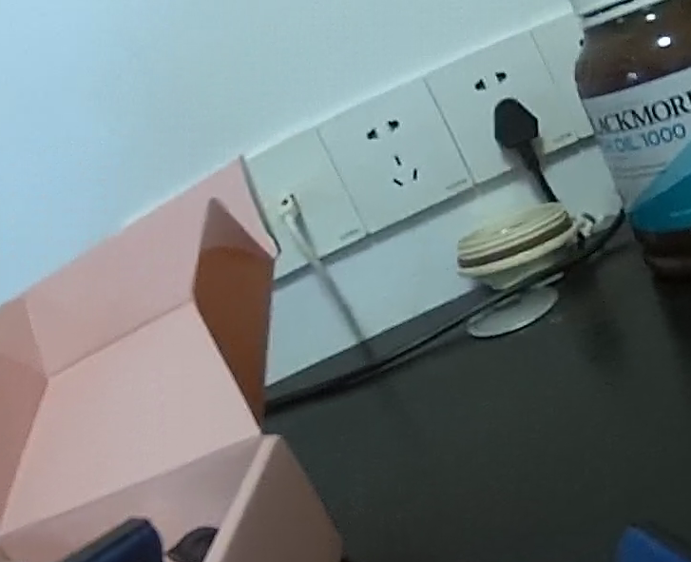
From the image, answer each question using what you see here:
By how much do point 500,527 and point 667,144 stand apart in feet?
0.641

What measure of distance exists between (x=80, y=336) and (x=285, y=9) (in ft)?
0.895

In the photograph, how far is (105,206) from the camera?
1.720 ft

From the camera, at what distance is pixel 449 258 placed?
511 millimetres

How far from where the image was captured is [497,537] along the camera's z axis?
0.745 feet

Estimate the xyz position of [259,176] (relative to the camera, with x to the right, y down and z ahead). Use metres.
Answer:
(-0.062, -0.077, 0.507)

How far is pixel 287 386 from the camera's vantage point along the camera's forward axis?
0.510 m

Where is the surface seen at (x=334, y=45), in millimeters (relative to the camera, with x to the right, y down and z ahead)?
(-9, -171, 489)

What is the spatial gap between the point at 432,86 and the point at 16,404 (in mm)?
343

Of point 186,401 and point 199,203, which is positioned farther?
point 199,203

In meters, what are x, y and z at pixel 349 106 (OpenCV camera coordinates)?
(0.002, -0.126, 0.497)

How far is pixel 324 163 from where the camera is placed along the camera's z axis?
19.77 inches

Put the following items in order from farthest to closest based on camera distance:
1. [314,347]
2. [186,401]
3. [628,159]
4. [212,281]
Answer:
1. [314,347]
2. [628,159]
3. [186,401]
4. [212,281]

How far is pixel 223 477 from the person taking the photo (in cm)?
26.1

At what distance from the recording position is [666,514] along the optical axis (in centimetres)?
19.4

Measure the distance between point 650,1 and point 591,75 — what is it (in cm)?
5.1

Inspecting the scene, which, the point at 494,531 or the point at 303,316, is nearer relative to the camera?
the point at 494,531

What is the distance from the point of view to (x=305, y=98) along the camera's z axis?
49.8 centimetres

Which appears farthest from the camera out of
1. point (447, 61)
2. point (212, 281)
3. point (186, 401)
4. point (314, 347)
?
point (314, 347)

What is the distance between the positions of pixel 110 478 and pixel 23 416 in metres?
0.103

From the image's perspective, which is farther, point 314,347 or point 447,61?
point 314,347

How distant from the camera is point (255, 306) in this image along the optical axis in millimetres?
292

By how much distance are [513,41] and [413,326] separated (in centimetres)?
21.8
